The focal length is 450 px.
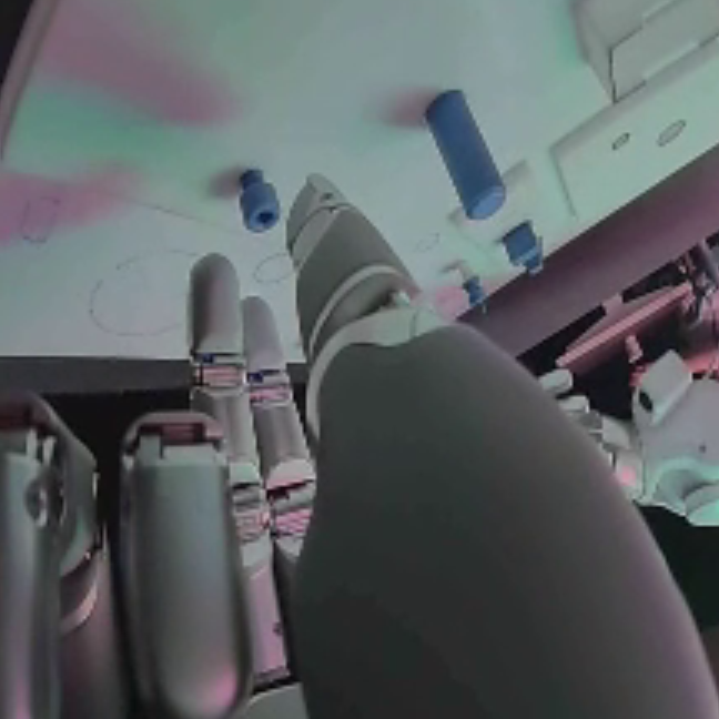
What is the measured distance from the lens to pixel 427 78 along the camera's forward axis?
0.522ft

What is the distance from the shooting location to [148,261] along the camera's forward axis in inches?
7.27

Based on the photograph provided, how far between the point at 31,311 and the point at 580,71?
0.871 ft

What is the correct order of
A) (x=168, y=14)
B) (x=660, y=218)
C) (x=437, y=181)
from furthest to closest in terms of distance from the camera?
(x=660, y=218), (x=437, y=181), (x=168, y=14)

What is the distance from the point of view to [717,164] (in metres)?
0.34

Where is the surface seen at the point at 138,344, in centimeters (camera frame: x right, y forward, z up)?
(-12.6, 24.0, 0.9)

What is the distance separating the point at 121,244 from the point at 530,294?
42.2cm

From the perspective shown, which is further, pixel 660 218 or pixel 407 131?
pixel 660 218

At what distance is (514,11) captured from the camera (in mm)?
142

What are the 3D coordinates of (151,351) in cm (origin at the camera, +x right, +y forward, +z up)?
(-12.4, 25.2, 0.6)

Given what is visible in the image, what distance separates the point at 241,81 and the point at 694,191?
0.47 m

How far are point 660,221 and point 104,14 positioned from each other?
528 mm

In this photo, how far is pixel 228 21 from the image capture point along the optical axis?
0.366 ft

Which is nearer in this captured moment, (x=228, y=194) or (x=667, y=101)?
(x=228, y=194)

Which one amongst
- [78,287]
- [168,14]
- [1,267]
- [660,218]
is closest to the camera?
[168,14]

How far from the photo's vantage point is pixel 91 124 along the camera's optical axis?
0.380ft

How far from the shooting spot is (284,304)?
26.8cm

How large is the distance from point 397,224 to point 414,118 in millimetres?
69

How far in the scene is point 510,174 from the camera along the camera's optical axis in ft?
0.78

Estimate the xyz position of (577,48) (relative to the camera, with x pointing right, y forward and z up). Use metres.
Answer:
(0.093, 0.167, 0.111)

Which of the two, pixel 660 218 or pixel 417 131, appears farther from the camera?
pixel 660 218

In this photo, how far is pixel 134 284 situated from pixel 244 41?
11.3cm

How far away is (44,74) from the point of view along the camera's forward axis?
9.6 centimetres
